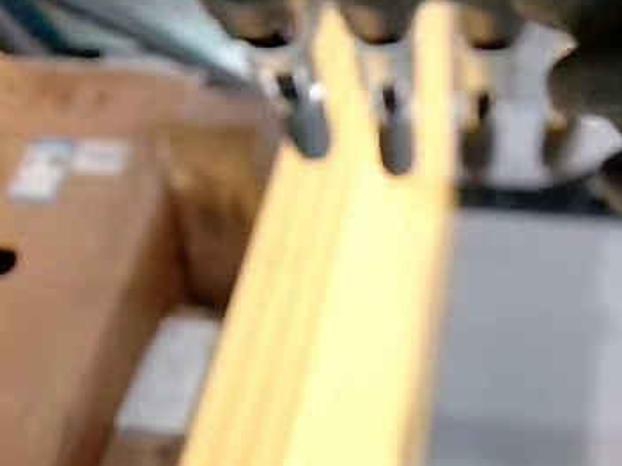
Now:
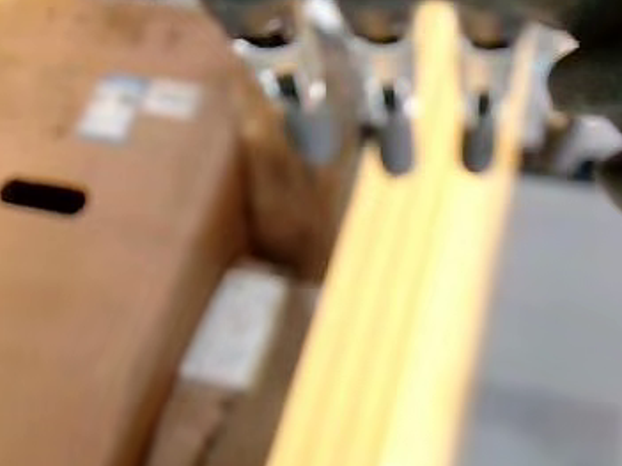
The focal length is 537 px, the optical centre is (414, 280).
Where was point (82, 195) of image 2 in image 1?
[12, 255]
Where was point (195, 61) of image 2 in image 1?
[124, 120]
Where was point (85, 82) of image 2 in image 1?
[15, 146]
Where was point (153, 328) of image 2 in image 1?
[84, 379]
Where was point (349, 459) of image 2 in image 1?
out of view
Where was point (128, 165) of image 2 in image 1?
[58, 222]
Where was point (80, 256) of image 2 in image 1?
[10, 313]
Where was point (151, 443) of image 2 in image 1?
out of view
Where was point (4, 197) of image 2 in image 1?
out of view
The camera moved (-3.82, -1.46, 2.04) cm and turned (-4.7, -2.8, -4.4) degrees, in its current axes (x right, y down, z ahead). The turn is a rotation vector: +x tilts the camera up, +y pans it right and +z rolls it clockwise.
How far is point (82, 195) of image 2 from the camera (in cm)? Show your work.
Match in image 1: (12, 255)
Lens distortion: small
With the camera's turn undone = (12, 255) rotated by (4.7, 2.8, 4.4) degrees = (53, 183)
Parallax in x = 53 - 82 = -29 px
Pixels from centre = 53 - 414 = -361 px
Depth = (focal length * move right - pixels from centre * move ahead) / parallax = (537 * (-3.82) - (-361) * 2.04) / (-29) = (-2051.34 - (-736.44)) / (-29) = -1314.9 / (-29) = 45.3 cm
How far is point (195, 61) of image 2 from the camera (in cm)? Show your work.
Match in image 1: (124, 120)
Lens distortion: small
With the camera's turn undone = (124, 120) rotated by (4.7, 2.8, 4.4) degrees = (164, 54)
Parallax in x = 164 - 195 = -31 px
Pixels from centre = 164 - 414 = -250 px
Depth = (focal length * move right - pixels from centre * move ahead) / parallax = (537 * (-3.82) - (-250) * 2.04) / (-31) = (-2051.34 - (-510)) / (-31) = -1541.34 / (-31) = 49.7 cm
